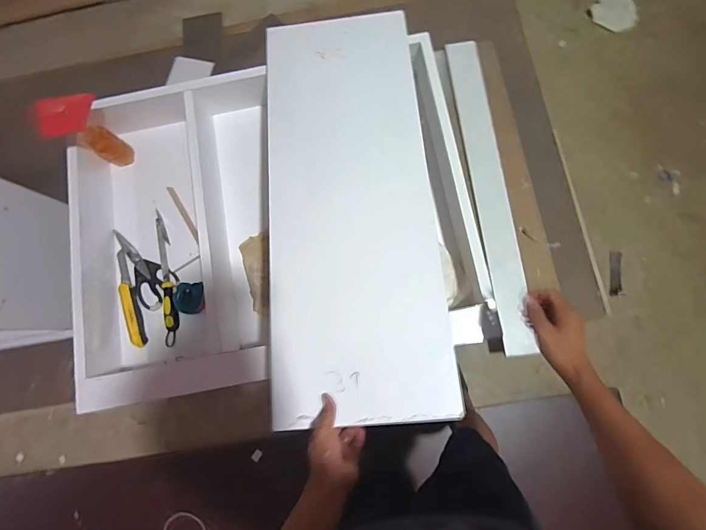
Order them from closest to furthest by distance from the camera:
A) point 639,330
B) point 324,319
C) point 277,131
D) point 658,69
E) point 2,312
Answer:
1. point 324,319
2. point 277,131
3. point 2,312
4. point 639,330
5. point 658,69

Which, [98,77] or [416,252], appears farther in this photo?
[98,77]

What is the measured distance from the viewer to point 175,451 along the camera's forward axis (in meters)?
1.366

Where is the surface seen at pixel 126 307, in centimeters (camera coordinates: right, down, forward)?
(-49.6, 9.2, 88.4)

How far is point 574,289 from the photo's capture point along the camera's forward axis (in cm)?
130.2

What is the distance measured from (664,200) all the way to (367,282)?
4.112ft

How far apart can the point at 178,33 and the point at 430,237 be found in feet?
5.356

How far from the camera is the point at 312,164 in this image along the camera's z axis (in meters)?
0.761

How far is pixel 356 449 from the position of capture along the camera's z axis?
2.129 feet

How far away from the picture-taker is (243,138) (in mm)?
987

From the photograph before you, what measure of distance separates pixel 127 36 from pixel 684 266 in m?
2.364

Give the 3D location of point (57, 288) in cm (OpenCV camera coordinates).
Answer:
(-69.8, 5.5, 95.2)

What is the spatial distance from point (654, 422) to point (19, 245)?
181.6 centimetres

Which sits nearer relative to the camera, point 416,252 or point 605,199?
point 416,252

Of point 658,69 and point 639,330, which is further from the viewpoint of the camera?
point 658,69

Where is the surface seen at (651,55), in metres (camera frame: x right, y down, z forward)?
(1.185, -0.830, 1.547)

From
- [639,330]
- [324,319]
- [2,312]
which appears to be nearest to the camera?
[324,319]

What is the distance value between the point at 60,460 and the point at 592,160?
2.081 meters

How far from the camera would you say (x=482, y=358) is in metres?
1.301

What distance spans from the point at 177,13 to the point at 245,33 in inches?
15.24

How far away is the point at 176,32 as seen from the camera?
1684mm

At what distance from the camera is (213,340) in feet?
2.597

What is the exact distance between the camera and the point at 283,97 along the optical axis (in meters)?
0.790
